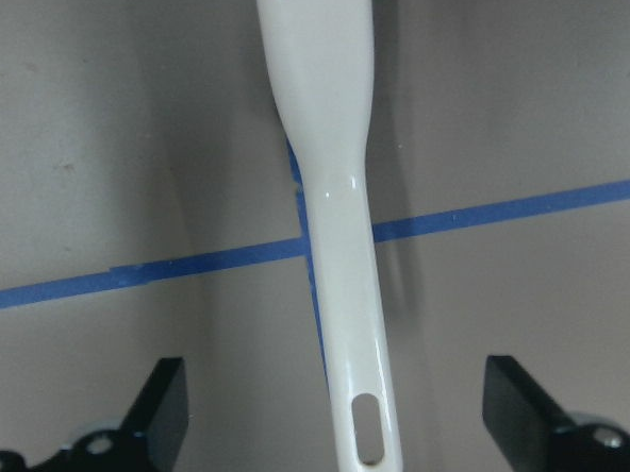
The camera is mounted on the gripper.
The axial distance from the jaws to the brush handle is 3 cm.
Getting the TCP in line with the brush handle takes 1 cm left and 11 cm up.
